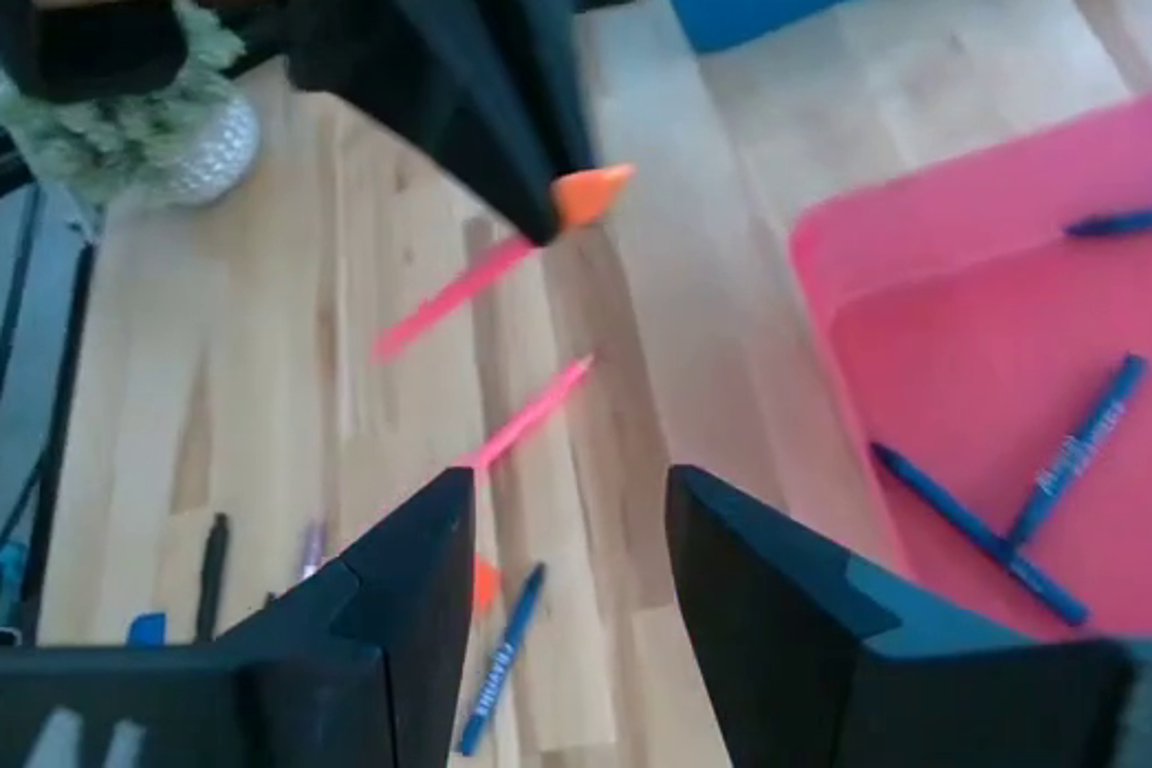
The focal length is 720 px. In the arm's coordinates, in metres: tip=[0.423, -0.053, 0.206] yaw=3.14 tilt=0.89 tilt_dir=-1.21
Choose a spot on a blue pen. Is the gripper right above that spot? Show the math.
Blue pen: pixel (1082, 445)
Spot straight below the gripper: (755, 638)
Error right in the image ~ 0.128 m
Error up in the image ~ 0.061 m
Image right, in the arm's axes = (cos(yaw), sin(yaw)) = (cos(3.14), sin(3.14)) = (-1.000, 0.002)
Image up, in the arm's axes = (-sin(yaw), cos(yaw)) = (-0.002, -1.000)
Move = error right * image right + error up * image up = 0.128 * (-1.000, 0.002) + 0.061 * (-0.002, -1.000) = (-0.128, -0.061) m
New position = tip + move = (0.423, -0.053) + (-0.128, -0.061) = (0.295, -0.114) m
Distance to move = sqrt((-0.128)**2 + (-0.061)**2) = 0.142 m
Lined up (within 0.02 m)? 0.142 >= 0.02, so no
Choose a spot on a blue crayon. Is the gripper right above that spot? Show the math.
Blue crayon: pixel (1023, 571)
Spot straight below the gripper: (755, 638)
Error right in the image ~ 0.098 m
Error up in the image ~ 0.018 m
Image right, in the arm's axes = (cos(yaw), sin(yaw)) = (cos(3.14), sin(3.14)) = (-1.000, 0.002)
Image up, in the arm's axes = (-sin(yaw), cos(yaw)) = (-0.002, -1.000)
Move = error right * image right + error up * image up = 0.098 * (-1.000, 0.002) + 0.018 * (-0.002, -1.000) = (-0.098, -0.018) m
New position = tip + move = (0.423, -0.053) + (-0.098, -0.018) = (0.325, -0.071) m
Distance to move = sqrt((-0.098)**2 + (-0.018)**2) = 0.100 m
Lined up (within 0.02 m)? 0.100 >= 0.02, so no
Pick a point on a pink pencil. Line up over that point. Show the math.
Pink pencil: pixel (558, 390)
Spot straight below the gripper: (755, 638)
Error right in the image ~ -0.077 m
Error up in the image ~ 0.122 m
Image right, in the arm's axes = (cos(yaw), sin(yaw)) = (cos(3.14), sin(3.14)) = (-1.000, 0.002)
Image up, in the arm's axes = (-sin(yaw), cos(yaw)) = (-0.002, -1.000)
Move = error right * image right + error up * image up = -0.077 * (-1.000, 0.002) + 0.122 * (-0.002, -1.000) = (0.077, -0.122) m
New position = tip + move = (0.423, -0.053) + (0.077, -0.122) = (0.500, -0.175) m
Distance to move = sqrt(0.077**2 + (-0.122)**2) = 0.144 m
Already lined up (within 0.02 m)? 0.144 >= 0.02, so no
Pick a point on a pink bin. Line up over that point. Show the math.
Pink bin: pixel (979, 315)
Spot straight below the gripper: (755, 638)
Error right in the image ~ 0.110 m
Error up in the image ~ 0.123 m
Image right, in the arm's axes = (cos(yaw), sin(yaw)) = (cos(3.14), sin(3.14)) = (-1.000, 0.002)
Image up, in the arm's axes = (-sin(yaw), cos(yaw)) = (-0.002, -1.000)
Move = error right * image right + error up * image up = 0.110 * (-1.000, 0.002) + 0.123 * (-0.002, -1.000) = (-0.110, -0.123) m
New position = tip + move = (0.423, -0.053) + (-0.110, -0.123) = (0.313, -0.176) m
Distance to move = sqrt((-0.110)**2 + (-0.123)**2) = 0.165 m
Already lined up (within 0.02 m)? 0.165 >= 0.02, so no
